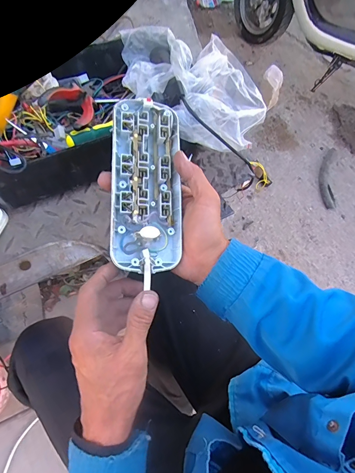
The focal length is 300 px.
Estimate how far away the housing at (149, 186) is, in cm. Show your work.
Endpoints: (141, 98), (140, 274)
Real size ≈ 19.6 cm
Apparent size = √((141 − 140)² + (274 − 98)²) = 176 px
Distance = focal length × real size / apparent size = 300 × 19.6 / 176 = 33.4 cm
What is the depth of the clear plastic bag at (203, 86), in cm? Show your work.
Endpoints: (122, 30), (250, 146)
Real size ≈ 27.4 cm
Apparent size = √((250 − 122)² + (146 − 30)²) = 173 px
Distance = focal length × real size / apparent size = 300 × 27.4 / 173 = 47.5 cm
